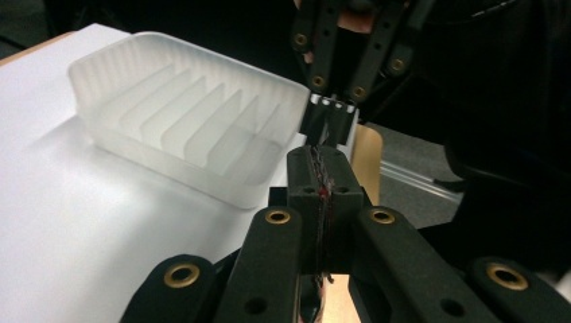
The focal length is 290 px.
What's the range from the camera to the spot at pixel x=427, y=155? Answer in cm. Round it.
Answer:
150
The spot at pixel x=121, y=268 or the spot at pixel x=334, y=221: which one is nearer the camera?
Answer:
spot at pixel x=334, y=221
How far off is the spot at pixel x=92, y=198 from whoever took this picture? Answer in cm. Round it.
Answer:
29
